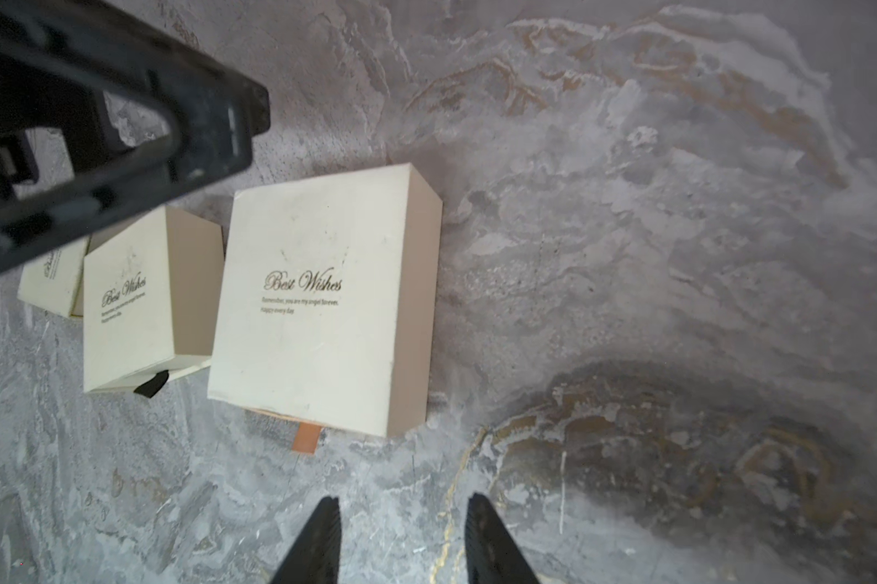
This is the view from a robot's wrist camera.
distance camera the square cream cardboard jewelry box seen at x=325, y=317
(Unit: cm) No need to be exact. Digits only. 14
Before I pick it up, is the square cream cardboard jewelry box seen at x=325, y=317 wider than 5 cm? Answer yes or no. yes
